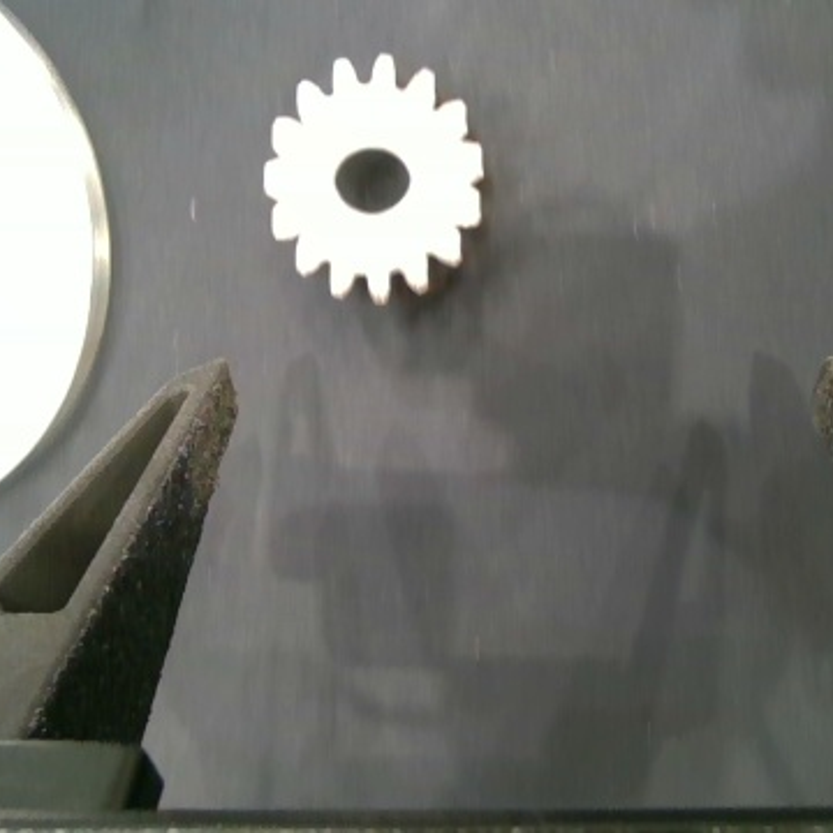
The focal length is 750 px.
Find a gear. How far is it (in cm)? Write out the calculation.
Pixel: (369, 123)
Opposite edges: (367, 280), (380, 56)
Size in the image = sqrt((380 - 367)^2 + (280 - 56)^2) = 224 px
True size ≈ 4.4 cm
Depth = focal length * true size / size in the image = 750 * 4.4 / 224 = 14.7 cm
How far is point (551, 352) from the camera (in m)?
0.17
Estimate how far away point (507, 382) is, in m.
0.17
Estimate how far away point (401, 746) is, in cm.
18.8
